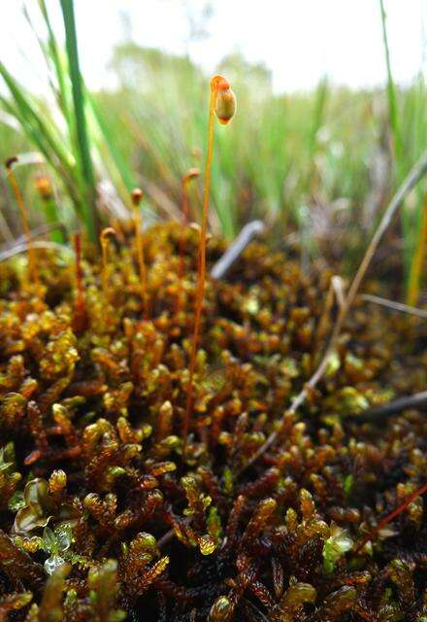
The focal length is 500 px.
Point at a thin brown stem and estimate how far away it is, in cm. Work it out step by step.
Location: (200, 268)
Edges: (182, 458), (217, 76)
Apparent span = √((217 − 182)² + (458 − 76)²) = 384 px
Physical span ≈ 3.0 cm
Depth = focal length × physical span / apparent span = 500 × 3.0 / 384 = 3.9 cm
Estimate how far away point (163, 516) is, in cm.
4.1
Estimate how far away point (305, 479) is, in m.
0.047
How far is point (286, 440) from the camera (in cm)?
5.0
